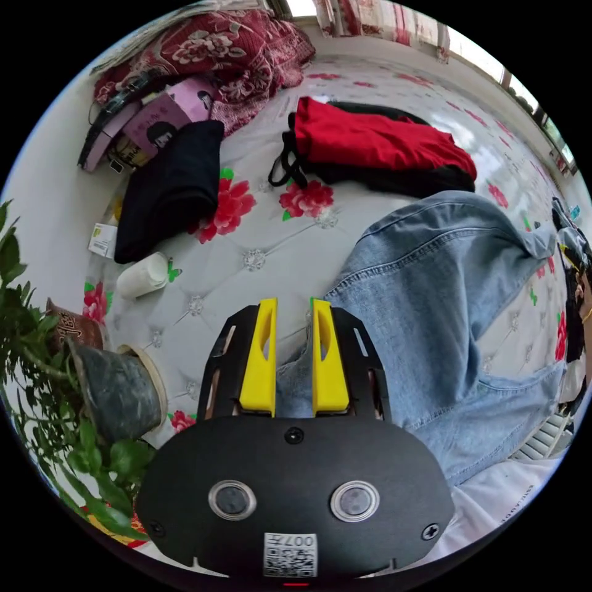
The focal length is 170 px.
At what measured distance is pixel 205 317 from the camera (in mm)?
223

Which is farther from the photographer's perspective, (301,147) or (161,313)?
(161,313)

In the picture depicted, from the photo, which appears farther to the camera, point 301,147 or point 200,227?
point 200,227

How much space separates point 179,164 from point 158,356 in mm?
308

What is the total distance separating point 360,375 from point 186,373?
0.852 feet

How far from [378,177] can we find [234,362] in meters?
0.278

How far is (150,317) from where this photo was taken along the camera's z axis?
24.5cm

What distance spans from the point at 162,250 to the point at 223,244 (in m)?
0.144

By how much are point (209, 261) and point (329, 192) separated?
19.9 centimetres

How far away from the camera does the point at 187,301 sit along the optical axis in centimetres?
23.2

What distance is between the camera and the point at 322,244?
20.9 cm

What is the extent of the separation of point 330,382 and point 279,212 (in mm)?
225

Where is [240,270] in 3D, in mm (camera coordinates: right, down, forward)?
(-75, -41, 222)

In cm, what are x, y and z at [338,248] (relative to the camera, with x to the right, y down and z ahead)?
(5.1, -6.5, 20.5)

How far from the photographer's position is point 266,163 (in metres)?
0.241

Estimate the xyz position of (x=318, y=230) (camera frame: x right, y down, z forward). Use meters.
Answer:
(0.027, -0.090, 0.212)

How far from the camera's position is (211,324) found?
22.0cm

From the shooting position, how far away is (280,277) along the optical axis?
212 mm

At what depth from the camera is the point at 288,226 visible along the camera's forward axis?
21.9cm

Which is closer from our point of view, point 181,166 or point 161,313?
point 181,166

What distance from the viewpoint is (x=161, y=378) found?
230 millimetres
